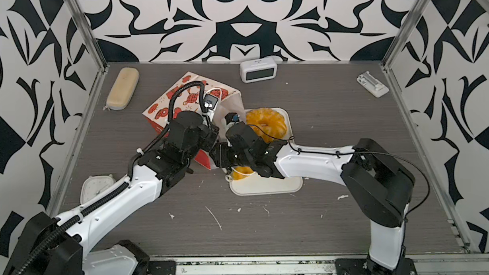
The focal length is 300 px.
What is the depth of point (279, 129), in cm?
98.9
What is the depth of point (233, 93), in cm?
84.9
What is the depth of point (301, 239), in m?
0.810
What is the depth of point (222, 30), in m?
1.157
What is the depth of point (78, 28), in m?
1.112
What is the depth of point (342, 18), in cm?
112.9
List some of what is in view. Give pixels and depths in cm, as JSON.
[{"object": "small white remote device", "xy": [375, 86], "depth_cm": 113.5}, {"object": "beige glasses case", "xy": [124, 86], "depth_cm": 110.8}, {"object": "white digital alarm clock", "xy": [265, 69], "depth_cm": 111.4}]
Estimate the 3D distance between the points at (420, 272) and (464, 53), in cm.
60.9
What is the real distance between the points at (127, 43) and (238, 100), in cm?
58.1
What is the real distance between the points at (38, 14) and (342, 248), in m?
1.080
